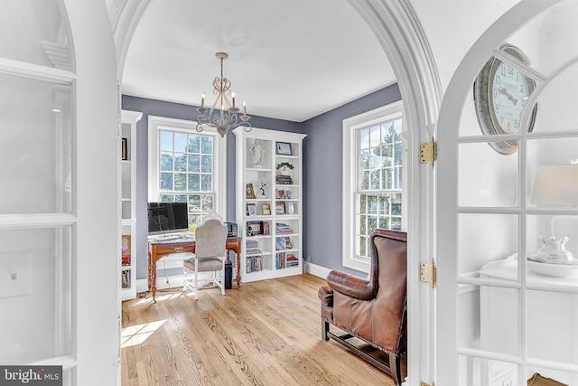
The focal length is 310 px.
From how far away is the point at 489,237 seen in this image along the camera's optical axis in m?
1.38

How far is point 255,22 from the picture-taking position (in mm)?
2498

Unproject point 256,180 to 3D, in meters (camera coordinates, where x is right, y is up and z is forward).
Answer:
(-0.56, 0.22, 5.23)

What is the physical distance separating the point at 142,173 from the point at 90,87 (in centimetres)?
386

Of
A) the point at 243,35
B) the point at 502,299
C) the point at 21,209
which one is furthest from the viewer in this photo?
the point at 243,35

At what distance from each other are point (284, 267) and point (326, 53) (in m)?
3.42

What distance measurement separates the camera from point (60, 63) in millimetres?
741

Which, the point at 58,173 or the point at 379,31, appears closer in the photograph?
the point at 58,173

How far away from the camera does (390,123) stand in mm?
3986

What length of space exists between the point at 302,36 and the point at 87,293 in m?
2.62

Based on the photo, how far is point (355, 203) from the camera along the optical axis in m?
4.54

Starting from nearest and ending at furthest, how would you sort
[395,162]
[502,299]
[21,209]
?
[21,209] → [502,299] → [395,162]

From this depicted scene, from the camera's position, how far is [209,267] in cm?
402

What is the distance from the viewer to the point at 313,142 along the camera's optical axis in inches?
209

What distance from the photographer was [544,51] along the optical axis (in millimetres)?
1238

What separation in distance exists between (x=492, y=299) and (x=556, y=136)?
2.38 feet

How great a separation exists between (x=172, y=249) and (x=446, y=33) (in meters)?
3.69

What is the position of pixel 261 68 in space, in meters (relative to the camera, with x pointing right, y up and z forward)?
(-0.30, 1.36, 3.34)

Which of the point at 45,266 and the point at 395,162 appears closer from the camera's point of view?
the point at 45,266

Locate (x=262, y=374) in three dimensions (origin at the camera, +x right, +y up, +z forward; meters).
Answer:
(-0.20, -1.35, 2.28)

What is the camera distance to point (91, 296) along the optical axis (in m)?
0.74

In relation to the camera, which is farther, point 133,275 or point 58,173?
point 133,275

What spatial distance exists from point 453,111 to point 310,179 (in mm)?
4084
